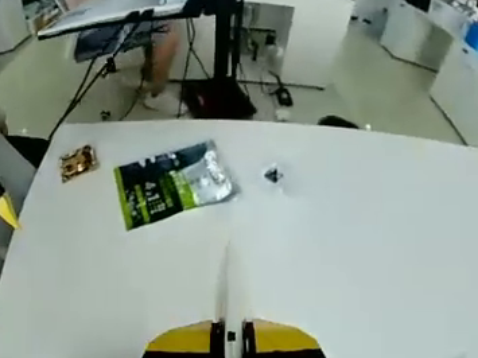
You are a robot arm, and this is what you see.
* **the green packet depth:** 378 mm
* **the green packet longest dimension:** 149 mm
